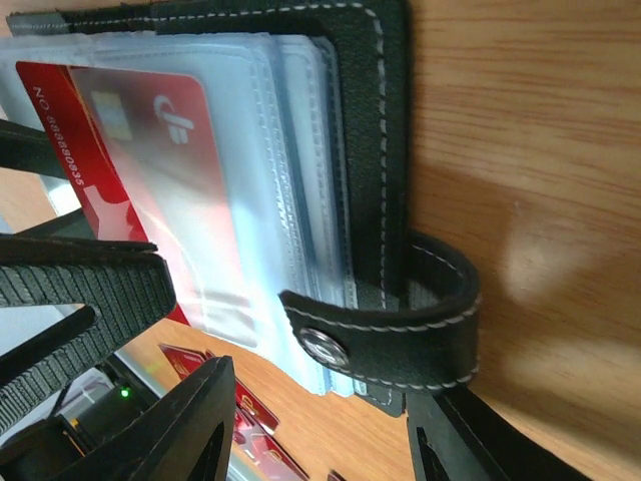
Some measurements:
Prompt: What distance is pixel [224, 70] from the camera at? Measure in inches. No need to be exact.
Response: 3 inches

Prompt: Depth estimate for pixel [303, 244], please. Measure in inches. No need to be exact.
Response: 3 inches

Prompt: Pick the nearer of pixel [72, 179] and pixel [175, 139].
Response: pixel [175, 139]

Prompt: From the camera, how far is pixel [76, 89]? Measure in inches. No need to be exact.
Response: 4 inches

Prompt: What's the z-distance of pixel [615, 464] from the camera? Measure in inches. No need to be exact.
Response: 3 inches

